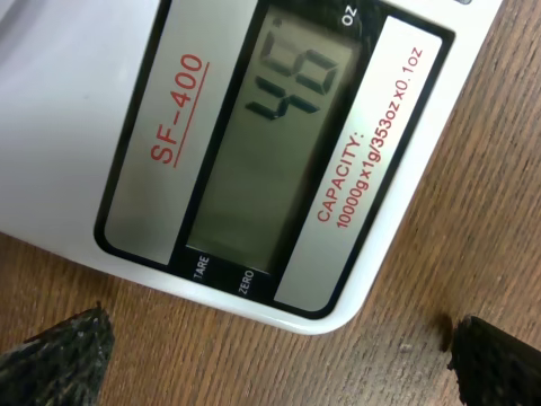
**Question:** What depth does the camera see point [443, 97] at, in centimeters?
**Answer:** 7.4

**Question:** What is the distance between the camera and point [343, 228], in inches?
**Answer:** 3.1

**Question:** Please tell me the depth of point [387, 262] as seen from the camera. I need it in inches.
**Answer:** 3.8

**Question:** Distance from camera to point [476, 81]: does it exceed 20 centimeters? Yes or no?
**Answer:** No.

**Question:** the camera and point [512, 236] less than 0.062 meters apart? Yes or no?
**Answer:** No.

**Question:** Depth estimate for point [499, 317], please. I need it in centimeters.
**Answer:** 9.5

